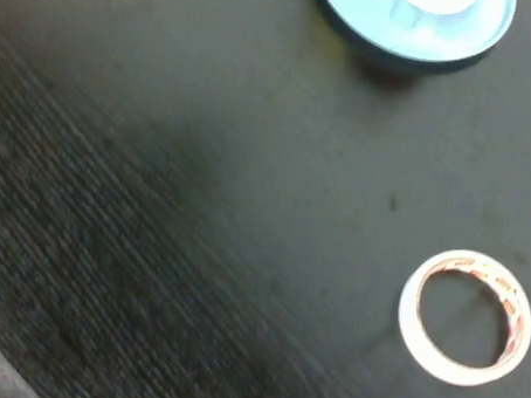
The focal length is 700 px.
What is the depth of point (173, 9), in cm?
55.0
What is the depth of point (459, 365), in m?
0.492
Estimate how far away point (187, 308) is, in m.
0.465
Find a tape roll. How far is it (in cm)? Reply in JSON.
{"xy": [477, 265], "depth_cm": 52.5}
